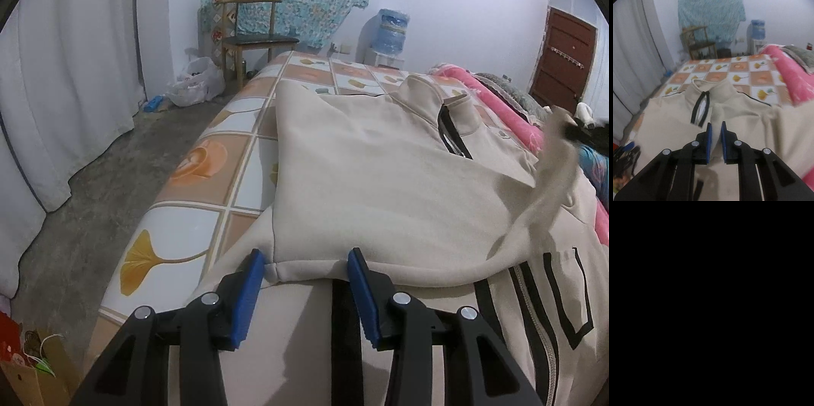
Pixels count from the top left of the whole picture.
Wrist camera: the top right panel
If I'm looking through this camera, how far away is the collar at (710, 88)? That's 312 mm.
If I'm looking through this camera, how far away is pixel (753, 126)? That's 222 mm.
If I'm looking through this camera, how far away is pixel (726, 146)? That's 77 mm.
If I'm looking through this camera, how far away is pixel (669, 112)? That's 318 mm.
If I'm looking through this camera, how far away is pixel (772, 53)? That's 452 mm.
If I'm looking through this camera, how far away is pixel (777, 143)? That's 164 mm.
